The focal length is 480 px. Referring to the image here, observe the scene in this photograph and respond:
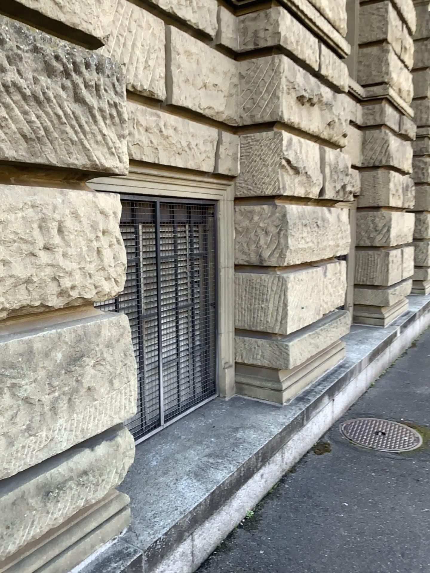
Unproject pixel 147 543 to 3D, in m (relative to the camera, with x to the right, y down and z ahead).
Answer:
(-0.28, 1.13, 2.05)

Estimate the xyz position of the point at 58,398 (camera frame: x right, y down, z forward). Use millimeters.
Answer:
(-548, 416, 1674)

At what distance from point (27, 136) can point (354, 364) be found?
3778mm

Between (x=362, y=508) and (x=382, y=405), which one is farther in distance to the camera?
(x=382, y=405)

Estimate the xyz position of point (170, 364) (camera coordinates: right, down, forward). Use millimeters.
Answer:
(-295, 570, 3205)

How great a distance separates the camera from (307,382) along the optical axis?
3814 millimetres

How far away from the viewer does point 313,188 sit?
3775 mm

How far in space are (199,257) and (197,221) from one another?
26 centimetres

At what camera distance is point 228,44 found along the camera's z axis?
3.25m

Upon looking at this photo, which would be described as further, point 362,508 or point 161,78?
point 362,508

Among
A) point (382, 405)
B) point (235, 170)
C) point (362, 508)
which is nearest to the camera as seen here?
point (362, 508)

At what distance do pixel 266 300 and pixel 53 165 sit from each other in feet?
7.06

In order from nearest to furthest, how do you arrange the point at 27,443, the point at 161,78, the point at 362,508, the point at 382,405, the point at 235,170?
the point at 27,443 < the point at 161,78 < the point at 362,508 < the point at 235,170 < the point at 382,405

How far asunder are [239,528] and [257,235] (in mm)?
1929

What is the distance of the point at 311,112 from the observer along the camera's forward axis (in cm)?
374

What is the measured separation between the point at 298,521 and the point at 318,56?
3.40 meters

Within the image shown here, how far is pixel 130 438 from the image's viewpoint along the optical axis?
2.02m

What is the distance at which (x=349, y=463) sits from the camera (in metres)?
3.36

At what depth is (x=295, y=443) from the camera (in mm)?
3332

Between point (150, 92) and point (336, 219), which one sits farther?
point (336, 219)

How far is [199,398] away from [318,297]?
1294 millimetres

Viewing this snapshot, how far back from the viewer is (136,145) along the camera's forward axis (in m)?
2.47

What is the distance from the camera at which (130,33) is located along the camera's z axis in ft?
7.34
